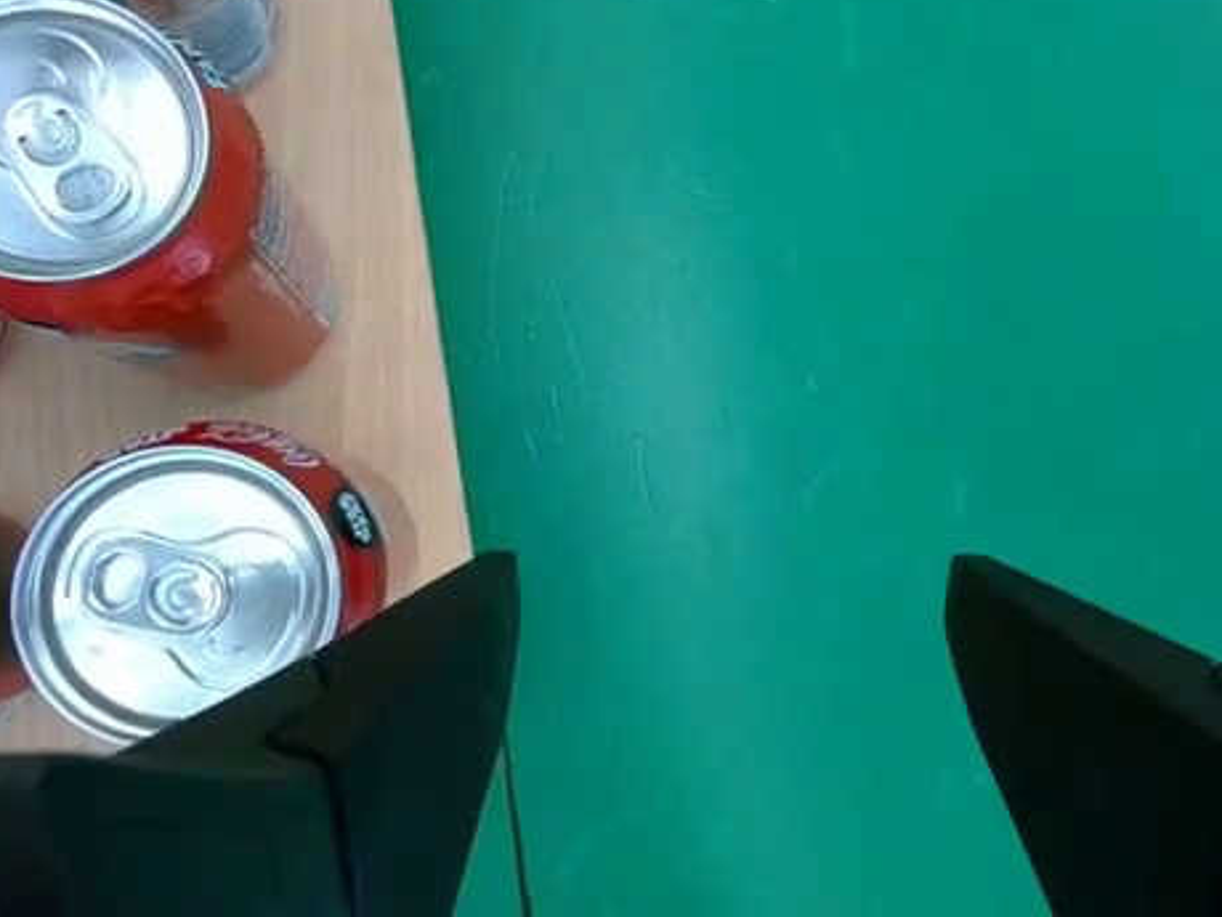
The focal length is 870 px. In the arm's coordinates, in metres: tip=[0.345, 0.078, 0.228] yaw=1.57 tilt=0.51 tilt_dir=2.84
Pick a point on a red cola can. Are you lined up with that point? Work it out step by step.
Red cola can: at (203, 567)
Where the gripper would land: (583, 565)
Offset right in the picture ~ -0.081 m
Offset up in the picture ~ 0.001 m
Picture right, in the arm's axes = (cos(yaw), sin(yaw)) = (cos(1.57), sin(1.57)) = (0.001, 1.000)
Picture up, in the arm's axes = (-sin(yaw), cos(yaw)) = (-1.000, 0.001)
Move = offset right * picture right + offset up * picture up = -0.081 * (0.001, 1.000) + 0.001 * (-1.000, 0.001) = (-0.001, -0.081) m
New position = tip + move = (0.345, 0.078) + (-0.001, -0.081) = (0.344, -0.003) m
Length of the move = sqrt((-0.001)**2 + (-0.081)**2) = 0.081 m
Lined up (within 0.02 m)? 0.081 >= 0.02, so no
